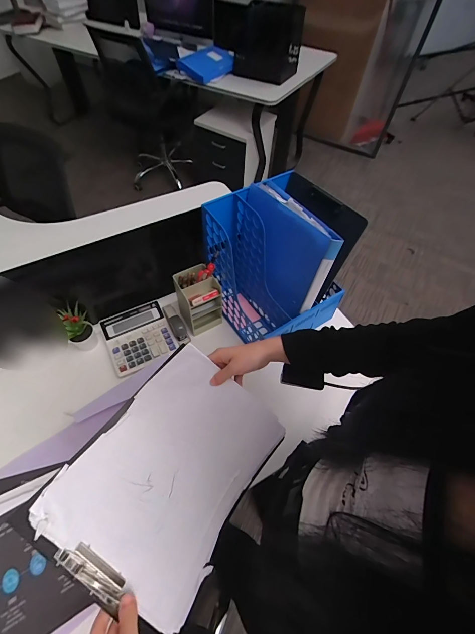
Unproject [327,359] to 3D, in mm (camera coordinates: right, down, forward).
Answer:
(141, 68, 473)

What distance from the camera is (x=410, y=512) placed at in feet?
0.681

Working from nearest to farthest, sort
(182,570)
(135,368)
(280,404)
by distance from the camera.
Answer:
(182,570) < (280,404) < (135,368)

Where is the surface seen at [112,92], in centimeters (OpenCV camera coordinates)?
(-73.0, -131.5, 175.8)

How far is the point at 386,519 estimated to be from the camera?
0.713 ft

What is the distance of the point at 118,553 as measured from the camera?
14.27 inches

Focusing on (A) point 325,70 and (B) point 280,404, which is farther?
(A) point 325,70

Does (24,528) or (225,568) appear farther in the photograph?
(225,568)

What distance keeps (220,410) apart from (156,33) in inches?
97.76

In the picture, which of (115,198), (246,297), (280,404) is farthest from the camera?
(115,198)

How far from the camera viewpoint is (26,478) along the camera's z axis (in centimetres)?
58.7

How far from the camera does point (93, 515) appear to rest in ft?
1.218

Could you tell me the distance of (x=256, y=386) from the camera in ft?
1.975

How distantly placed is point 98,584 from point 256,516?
0.978 metres

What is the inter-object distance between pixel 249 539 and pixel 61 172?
1.435 meters

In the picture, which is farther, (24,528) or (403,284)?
(403,284)

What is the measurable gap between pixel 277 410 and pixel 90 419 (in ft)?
1.260

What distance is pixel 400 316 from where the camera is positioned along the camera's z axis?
1.807 meters

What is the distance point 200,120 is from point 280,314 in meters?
1.602

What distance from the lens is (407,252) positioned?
6.684ft

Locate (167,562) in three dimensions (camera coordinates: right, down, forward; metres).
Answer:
(-0.088, 0.310, 0.379)

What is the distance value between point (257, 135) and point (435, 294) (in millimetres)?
1437

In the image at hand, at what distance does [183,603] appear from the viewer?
35.9 cm
